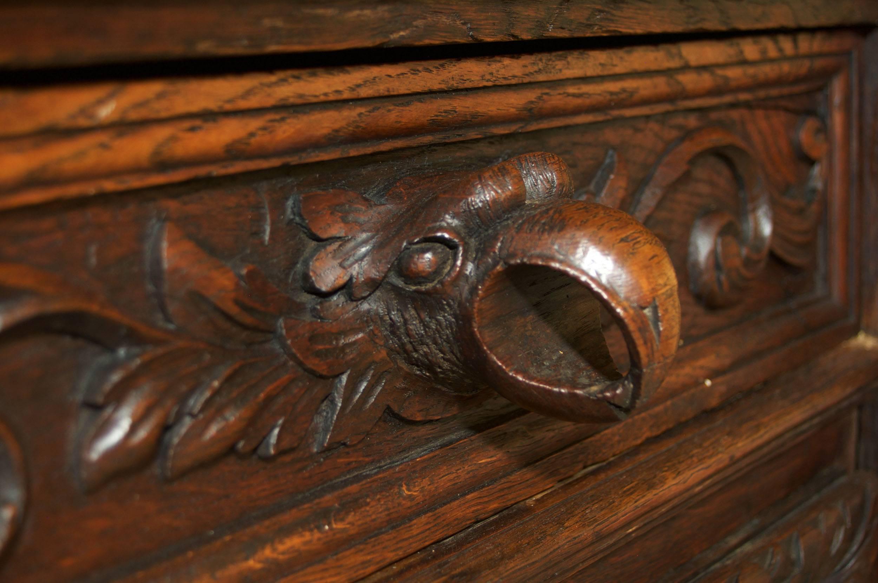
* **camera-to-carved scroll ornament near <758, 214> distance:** 45.0 cm
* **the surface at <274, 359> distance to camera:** 30.3 cm
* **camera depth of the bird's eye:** 30.7 cm
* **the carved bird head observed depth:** 30.7 cm
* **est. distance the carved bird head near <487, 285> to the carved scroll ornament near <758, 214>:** 18.3 cm
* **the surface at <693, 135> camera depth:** 41.3 cm
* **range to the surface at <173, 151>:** 27.2 cm
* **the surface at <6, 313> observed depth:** 25.5 cm
